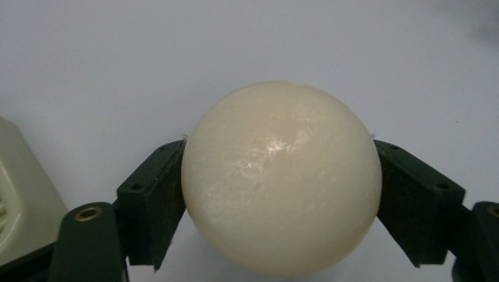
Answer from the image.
Prompt: Do you know how wide the round cream soap at (281, 168) is? Round it. Reply in plain English.
Response: Somewhere near 6 cm.

Prompt: What's the depth to the round cream soap at (281, 168)? Round it. Reply in plain English.
Response: About 7 cm.

